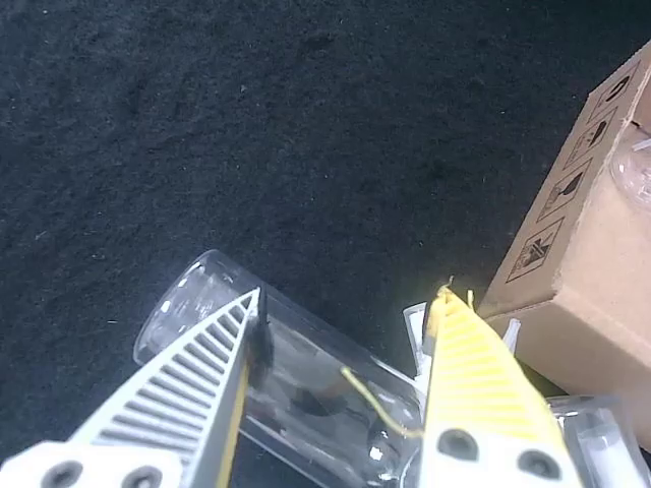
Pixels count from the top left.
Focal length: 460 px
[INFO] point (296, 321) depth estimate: 6 inches.
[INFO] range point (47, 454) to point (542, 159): 9 inches.
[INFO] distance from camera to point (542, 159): 9 inches.
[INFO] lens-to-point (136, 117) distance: 8 inches.
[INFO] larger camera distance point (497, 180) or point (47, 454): Point (497, 180).
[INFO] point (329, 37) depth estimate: 9 inches.
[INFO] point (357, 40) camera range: 9 inches.
